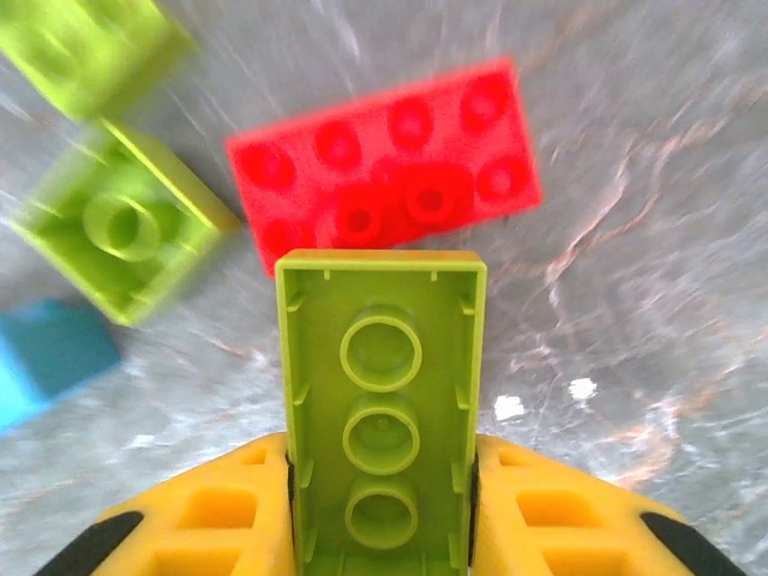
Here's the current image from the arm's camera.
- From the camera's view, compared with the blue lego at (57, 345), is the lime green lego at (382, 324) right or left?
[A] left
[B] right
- [B]
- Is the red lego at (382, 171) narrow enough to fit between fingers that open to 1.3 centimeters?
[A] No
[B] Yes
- [A]
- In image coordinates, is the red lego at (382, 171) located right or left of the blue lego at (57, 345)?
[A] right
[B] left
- [A]
